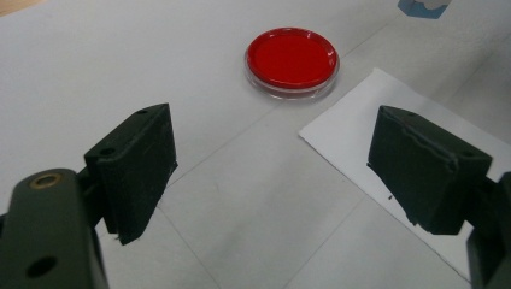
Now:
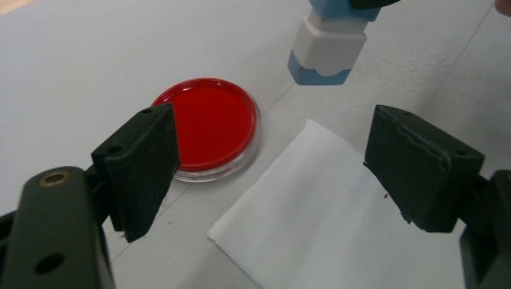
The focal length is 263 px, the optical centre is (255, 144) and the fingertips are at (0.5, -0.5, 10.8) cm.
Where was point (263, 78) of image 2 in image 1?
[343, 33]
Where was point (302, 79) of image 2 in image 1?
[410, 12]
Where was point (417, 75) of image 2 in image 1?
[470, 45]
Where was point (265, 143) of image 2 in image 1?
[340, 81]
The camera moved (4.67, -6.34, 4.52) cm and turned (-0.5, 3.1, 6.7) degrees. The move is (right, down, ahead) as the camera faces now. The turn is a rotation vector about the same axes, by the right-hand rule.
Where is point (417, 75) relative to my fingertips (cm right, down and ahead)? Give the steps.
Same point in image 1: (470, 45)
Lens distortion: small
With the camera's turn undone = (470, 45) rotated by (0.5, -3.1, -6.7) degrees = (436, 24)
Shift in y = 24 - 75 = -51 px
Pixels from centre = 24 - 144 = -120 px
Depth = (focal length · move down - pixels from centre · move ahead) / shift = (263 · (-6.34) - (-120) · 4.52) / (-51) = (-1667.42 - (-542.4)) / (-51) = -1125.02 / (-51) = 22.1 cm
Right of the camera ≈ 13.7 cm
Down from the camera ≈ -6.0 cm
From the fingertips = (right, down, depth) - fingertips = (13.7, -6.0, 22.1) - (0.5, -0.5, 10.8) = (13.2, -5.5, 11.3) cm
Between the fingers? no
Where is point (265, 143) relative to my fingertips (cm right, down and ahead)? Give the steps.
Same point in image 1: (340, 81)
Lens distortion: small
With the camera's turn undone = (340, 81) rotated by (0.5, -3.1, -6.7) degrees = (317, 71)
Shift in y = 71 - 143 = -72 px
Pixels from centre = 71 - 144 = -73 px
Depth = (focal length · move down - pixels from centre · move ahead) / shift = (263 · (-6.34) - (-73) · 4.52) / (-72) = (-1667.42 - (-329.96)) / (-72) = -1337.46 / (-72) = 18.6 cm
Right of the camera = (x - centre x) · depth / focal length = (265 - 255) · 18.6 / 263 = 0.7 cm
Down from the camera = (y - centre y) · depth / focal length = (143 - 144) · 18.6 / 263 = -0.1 cm
From the fingertips = (right, down, depth) - fingertips = (0.7, -0.1, 18.6) - (0.5, -0.5, 10.8) = (0.2, 0.4, 7.8) cm
Between the fingers? no
